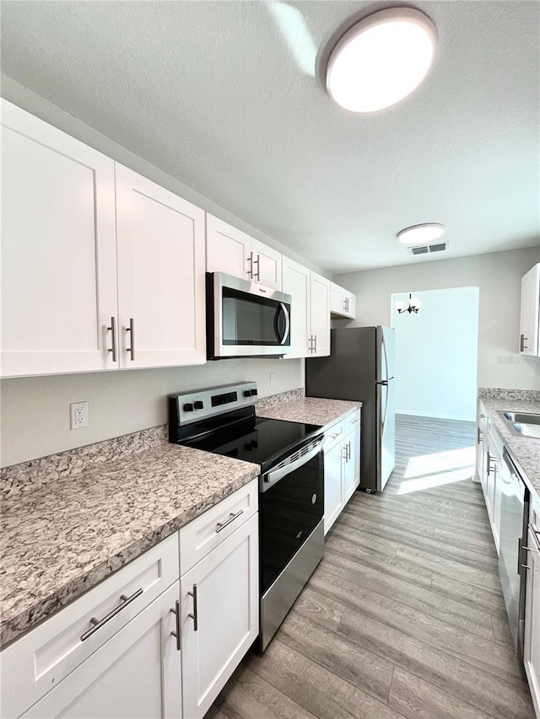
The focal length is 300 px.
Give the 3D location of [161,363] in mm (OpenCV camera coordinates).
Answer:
(-483, 19, 1329)

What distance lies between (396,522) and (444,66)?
9.51 feet

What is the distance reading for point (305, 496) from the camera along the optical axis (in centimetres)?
180

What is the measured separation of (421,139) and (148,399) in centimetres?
193

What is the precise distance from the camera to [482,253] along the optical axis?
10.7ft

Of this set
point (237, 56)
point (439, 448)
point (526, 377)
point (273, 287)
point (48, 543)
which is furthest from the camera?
point (439, 448)

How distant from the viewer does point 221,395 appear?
2.05 metres

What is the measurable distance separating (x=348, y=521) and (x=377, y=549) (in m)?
0.38

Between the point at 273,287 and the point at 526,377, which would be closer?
the point at 273,287

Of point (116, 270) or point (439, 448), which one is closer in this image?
point (116, 270)

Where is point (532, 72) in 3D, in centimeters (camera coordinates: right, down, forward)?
(97, -107, 110)

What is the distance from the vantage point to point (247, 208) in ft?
7.35

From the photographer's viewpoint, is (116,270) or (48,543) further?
(116,270)

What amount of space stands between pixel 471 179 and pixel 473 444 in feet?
13.8

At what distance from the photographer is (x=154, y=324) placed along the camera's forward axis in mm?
1305

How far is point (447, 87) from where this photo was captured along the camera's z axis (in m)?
1.17

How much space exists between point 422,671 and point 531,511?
0.90m

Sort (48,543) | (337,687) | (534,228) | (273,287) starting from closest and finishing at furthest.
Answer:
(48,543) → (337,687) → (273,287) → (534,228)

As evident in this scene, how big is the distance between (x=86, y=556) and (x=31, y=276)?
834mm

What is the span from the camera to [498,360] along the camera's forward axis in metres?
3.20

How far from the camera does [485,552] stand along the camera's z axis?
2174 mm

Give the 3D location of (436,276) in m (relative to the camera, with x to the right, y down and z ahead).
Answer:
(1.97, -0.98, 3.53)

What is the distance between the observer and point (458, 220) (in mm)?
2404
